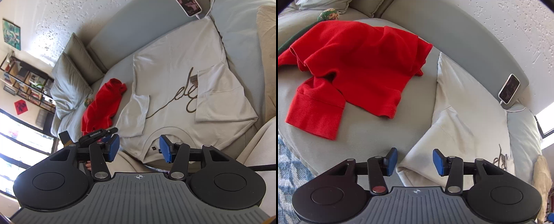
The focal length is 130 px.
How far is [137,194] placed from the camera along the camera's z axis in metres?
0.04

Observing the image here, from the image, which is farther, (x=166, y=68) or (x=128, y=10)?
(x=128, y=10)

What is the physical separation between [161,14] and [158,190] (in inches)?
27.67

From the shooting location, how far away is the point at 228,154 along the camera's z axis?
0.679 feet

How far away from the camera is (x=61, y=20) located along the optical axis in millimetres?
714

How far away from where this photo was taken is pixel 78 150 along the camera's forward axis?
0.08 m

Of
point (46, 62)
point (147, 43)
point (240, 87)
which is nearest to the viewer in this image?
point (240, 87)

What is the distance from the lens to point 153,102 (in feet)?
1.32

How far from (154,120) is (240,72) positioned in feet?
0.88

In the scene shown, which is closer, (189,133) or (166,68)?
(189,133)

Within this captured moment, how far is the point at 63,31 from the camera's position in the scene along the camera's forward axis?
2.721 ft

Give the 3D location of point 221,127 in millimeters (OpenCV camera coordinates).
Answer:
(164, 38, 223)

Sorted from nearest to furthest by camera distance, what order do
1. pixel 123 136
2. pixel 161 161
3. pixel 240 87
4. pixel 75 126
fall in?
pixel 240 87
pixel 161 161
pixel 123 136
pixel 75 126

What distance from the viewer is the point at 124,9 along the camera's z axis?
0.58 meters

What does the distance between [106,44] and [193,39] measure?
62.8cm

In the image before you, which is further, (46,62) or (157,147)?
(46,62)

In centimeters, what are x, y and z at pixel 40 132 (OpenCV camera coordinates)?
(-243.3, 56.4, 238.4)

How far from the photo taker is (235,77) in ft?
0.79

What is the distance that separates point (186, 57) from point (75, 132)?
872mm

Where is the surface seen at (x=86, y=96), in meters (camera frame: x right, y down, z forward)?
(-0.443, -0.103, 0.977)

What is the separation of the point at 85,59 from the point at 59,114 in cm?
85.3

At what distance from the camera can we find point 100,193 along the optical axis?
4.4cm

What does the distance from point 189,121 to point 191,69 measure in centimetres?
17.4
